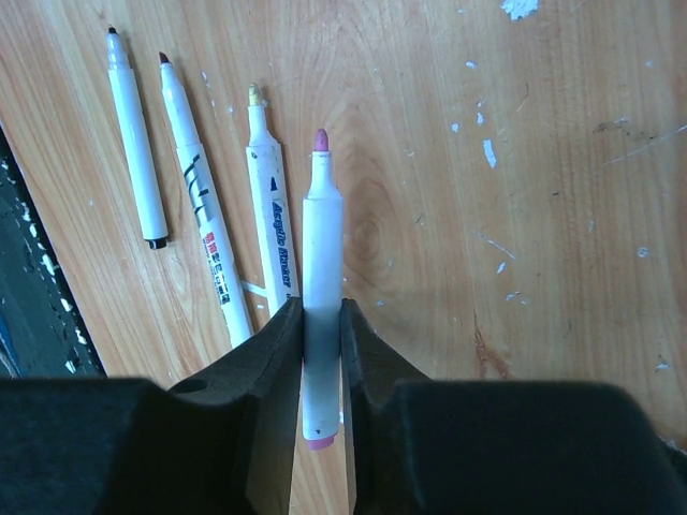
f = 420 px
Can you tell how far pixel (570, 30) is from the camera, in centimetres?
about 11.3 cm

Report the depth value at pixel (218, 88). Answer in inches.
about 6.0 in

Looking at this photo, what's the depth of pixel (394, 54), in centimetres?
about 12.9 cm

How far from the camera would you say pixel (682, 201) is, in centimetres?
about 11.7 cm

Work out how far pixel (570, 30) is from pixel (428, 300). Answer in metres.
about 0.093 m

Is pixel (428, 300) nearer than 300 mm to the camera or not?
yep

